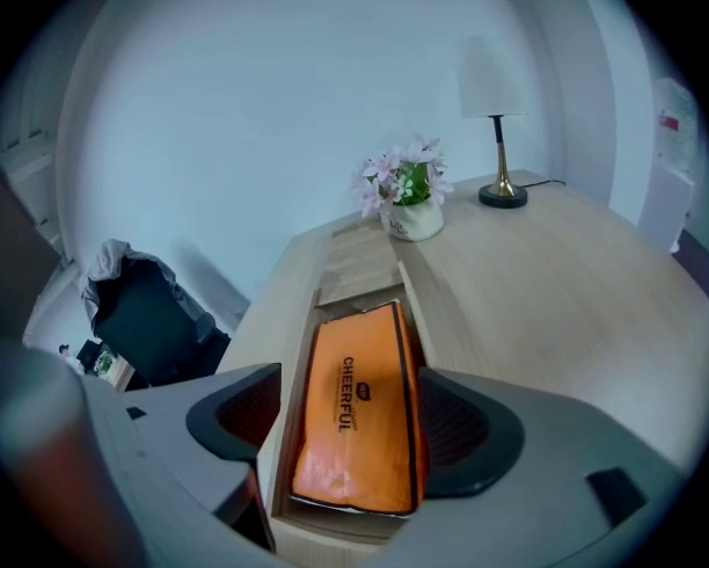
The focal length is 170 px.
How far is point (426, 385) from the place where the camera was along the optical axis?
73 mm

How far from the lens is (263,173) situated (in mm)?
554

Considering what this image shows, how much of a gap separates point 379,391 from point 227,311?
1405mm

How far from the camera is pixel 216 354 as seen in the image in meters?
0.696

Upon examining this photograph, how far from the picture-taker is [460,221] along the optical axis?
352mm

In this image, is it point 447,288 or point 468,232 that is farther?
point 468,232

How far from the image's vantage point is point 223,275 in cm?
89.6

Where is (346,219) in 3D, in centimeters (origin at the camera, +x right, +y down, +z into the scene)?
(-2.7, -23.3, 60.7)

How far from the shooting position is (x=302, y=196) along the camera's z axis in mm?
614

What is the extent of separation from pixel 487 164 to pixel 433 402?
0.793 meters

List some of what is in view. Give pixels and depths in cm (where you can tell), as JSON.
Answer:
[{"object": "brass lamp", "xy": [499, 140]}, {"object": "long wooden container", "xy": [292, 398], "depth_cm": 12.5}, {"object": "orange tissue pack", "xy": [357, 409], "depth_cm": 10.5}]

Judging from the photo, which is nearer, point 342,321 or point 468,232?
point 342,321

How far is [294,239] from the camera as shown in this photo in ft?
2.209

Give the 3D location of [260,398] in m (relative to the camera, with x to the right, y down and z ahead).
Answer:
(-0.041, 0.050, 0.063)

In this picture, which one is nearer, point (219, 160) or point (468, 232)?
point (468, 232)

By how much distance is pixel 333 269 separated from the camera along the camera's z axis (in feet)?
0.836

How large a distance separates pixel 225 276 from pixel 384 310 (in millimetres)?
1091

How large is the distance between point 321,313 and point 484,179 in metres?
0.709
